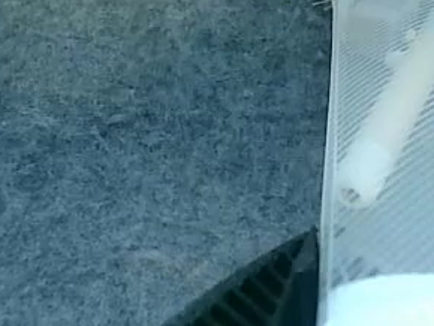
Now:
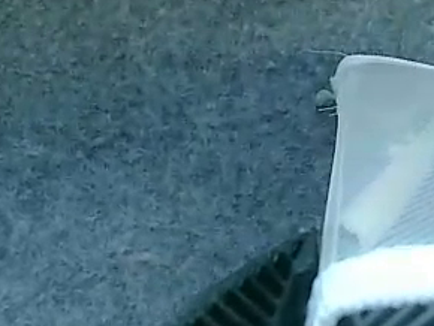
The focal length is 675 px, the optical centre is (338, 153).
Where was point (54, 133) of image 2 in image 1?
[68, 105]
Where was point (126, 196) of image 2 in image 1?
[140, 184]
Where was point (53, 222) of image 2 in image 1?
[52, 204]
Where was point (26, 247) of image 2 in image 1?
[17, 229]
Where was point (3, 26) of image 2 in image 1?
out of view
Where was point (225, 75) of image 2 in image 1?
[268, 62]
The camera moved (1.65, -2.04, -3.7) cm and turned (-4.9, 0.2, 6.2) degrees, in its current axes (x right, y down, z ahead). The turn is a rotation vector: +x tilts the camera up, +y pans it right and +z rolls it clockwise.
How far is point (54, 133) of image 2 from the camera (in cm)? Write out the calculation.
Match in image 1: (68, 105)
Lens distortion: small
Corrected for the turn = (68, 105) rotated by (4.9, -0.2, -6.2) degrees = (56, 76)
Disparity in y = 76 - 133 = -57 px
Pixels from centre = 76 - 153 = -77 px
Depth = (focal length * move down - pixels from centre * move ahead) / disparity = (675 * (-2.04) - (-77) * (-3.7)) / (-57) = (-1377 - 284.9) / (-57) = -1661.9 / (-57) = 29.2 cm
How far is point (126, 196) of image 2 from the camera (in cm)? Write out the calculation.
Match in image 1: (140, 184)
Lens distortion: small
Corrected for the turn = (140, 184) rotated by (4.9, -0.2, -6.2) degrees = (139, 148)
Disparity in y = 148 - 196 = -48 px
Pixels from centre = 148 - 153 = -5 px
Depth = (focal length * move down - pixels from centre * move ahead) / disparity = (675 * (-2.04) - (-5) * (-3.7)) / (-48) = (-1377 - 18.5) / (-48) = -1395.5 / (-48) = 29.1 cm
